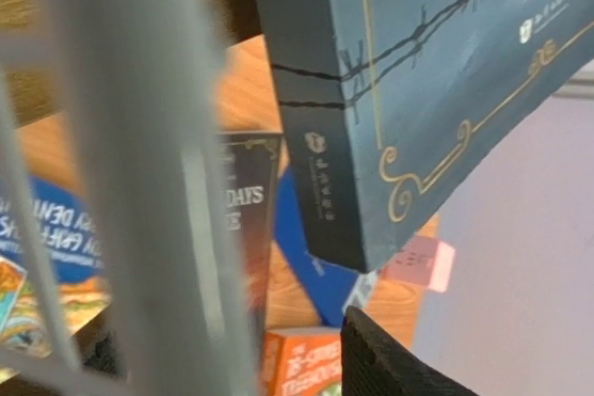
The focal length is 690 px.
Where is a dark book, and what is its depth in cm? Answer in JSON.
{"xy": [250, 146], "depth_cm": 54.4}
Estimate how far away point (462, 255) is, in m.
0.987
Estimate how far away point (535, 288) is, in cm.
93.2
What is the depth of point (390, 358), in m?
0.113
